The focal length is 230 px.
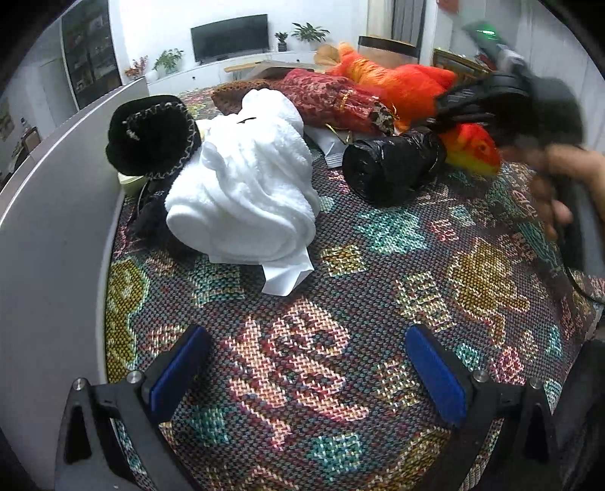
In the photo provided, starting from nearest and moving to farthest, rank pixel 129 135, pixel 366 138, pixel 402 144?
pixel 129 135
pixel 402 144
pixel 366 138

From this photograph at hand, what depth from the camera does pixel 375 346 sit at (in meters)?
0.105

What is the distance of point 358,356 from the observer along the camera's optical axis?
102 millimetres

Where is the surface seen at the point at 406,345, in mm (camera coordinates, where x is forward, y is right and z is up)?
(102, 50, -43)

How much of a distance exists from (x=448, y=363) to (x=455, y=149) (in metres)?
0.200

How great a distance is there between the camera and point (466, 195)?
0.568ft

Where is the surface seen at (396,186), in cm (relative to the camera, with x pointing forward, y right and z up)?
(14.7, 6.2, 5.1)

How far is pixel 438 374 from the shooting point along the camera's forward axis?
0.237 ft

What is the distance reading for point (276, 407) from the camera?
0.289ft

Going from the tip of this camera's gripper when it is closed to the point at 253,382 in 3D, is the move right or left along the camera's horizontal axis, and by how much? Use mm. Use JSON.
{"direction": "left", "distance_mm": 24}

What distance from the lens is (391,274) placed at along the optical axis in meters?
0.128

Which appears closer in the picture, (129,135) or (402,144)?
(129,135)

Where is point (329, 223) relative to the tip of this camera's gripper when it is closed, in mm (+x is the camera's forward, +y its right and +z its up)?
(20, 16, 58)

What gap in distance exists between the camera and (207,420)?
0.082 metres

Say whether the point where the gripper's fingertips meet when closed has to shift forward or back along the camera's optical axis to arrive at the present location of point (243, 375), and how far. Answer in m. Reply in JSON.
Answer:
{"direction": "back", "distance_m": 0.034}

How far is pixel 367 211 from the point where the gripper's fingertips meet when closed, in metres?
0.086

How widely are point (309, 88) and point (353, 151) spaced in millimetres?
88

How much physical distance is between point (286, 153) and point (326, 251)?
0.061 m

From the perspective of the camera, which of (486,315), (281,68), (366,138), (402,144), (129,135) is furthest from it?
(281,68)

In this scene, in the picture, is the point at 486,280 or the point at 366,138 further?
the point at 366,138

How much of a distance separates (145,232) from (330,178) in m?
0.146

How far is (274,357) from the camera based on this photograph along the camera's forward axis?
102mm

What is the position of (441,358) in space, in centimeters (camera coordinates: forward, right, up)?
(7.4, 5.3, -3.9)

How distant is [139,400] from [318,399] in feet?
0.242

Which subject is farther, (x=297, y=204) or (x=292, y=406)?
(x=297, y=204)

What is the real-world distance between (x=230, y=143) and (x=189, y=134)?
0.022 meters

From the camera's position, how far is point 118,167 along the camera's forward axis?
0.289 feet
